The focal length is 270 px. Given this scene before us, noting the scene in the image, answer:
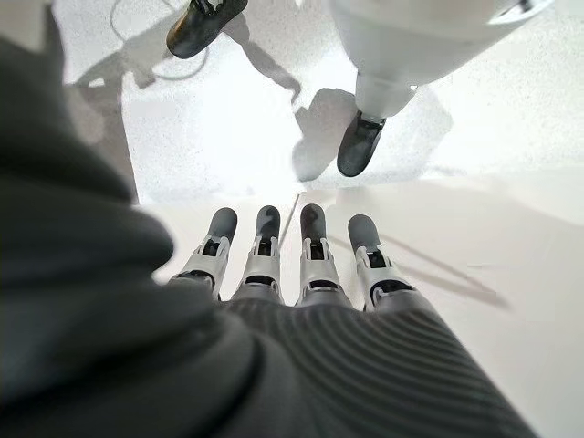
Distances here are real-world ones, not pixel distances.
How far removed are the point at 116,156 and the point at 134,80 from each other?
6.23 inches

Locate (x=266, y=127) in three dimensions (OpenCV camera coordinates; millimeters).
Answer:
(-2, -182, 521)

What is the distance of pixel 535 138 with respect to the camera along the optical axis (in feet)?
1.487

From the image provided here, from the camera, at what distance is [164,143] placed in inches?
21.97

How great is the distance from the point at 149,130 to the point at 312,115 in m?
0.330

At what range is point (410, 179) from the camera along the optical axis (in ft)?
1.668

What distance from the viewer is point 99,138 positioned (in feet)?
1.893

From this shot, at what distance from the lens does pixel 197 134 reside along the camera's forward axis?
544 millimetres

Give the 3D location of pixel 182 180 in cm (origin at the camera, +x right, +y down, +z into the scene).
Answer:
(-17.8, -8.7, 57.0)

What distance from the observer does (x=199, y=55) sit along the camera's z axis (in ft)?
1.678

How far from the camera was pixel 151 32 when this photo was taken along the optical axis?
516 mm

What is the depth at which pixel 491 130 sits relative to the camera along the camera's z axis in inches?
18.24

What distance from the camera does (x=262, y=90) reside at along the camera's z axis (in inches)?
20.00

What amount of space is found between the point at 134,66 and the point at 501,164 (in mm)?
708

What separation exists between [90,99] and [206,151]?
10.48 inches

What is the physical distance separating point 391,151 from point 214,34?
1.257 ft

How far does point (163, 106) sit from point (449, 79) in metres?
0.522

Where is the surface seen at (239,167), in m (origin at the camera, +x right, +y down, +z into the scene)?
(-0.057, -0.110, 0.546)
